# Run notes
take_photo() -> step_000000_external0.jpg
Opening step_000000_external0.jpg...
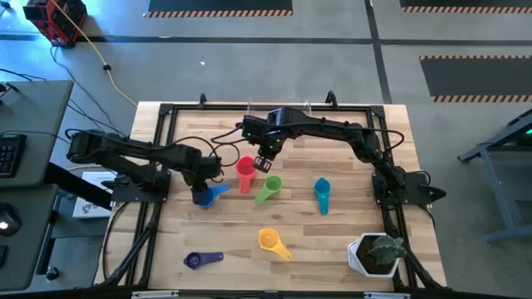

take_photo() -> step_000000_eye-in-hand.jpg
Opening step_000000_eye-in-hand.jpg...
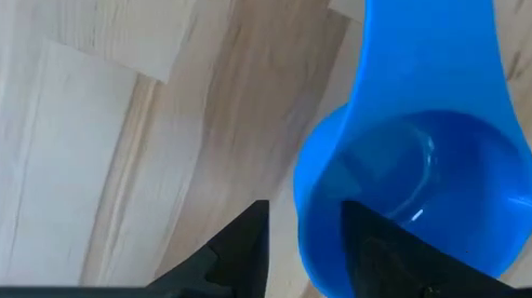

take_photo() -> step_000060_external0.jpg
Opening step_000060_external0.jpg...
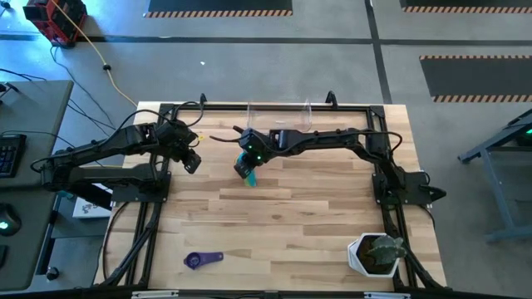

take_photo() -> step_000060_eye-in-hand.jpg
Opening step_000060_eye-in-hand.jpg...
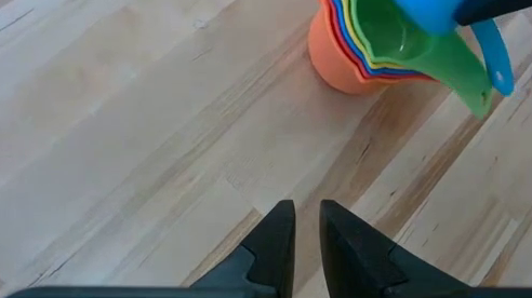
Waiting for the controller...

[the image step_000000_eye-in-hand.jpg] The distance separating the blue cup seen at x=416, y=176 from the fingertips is 5.6 cm.
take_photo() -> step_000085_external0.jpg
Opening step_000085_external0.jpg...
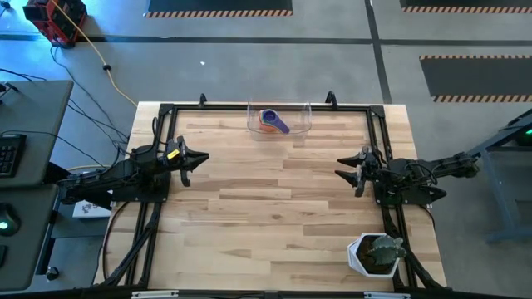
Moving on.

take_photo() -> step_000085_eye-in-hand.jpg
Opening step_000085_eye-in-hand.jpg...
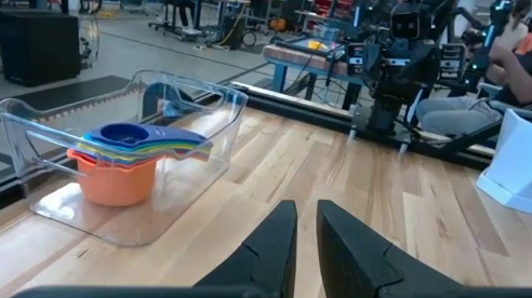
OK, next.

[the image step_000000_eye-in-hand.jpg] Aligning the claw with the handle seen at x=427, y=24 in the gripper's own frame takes 2.8 cm to the right and 5.7 cm up.
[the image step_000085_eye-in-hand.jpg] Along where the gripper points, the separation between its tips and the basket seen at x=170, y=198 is 27.9 cm.
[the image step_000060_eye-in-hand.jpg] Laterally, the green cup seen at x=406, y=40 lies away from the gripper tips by 8.0 cm to the right.
